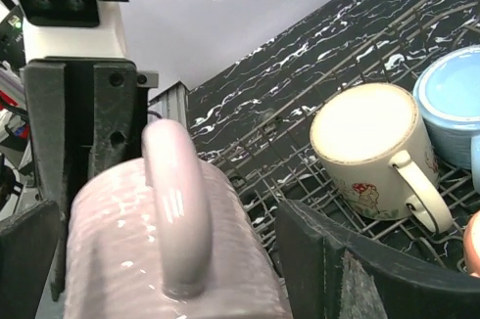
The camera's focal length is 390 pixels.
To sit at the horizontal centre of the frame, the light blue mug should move left.
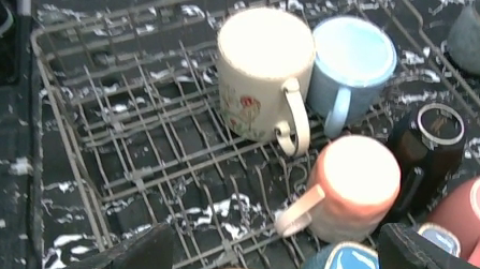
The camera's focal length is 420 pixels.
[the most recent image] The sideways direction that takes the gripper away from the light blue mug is left.
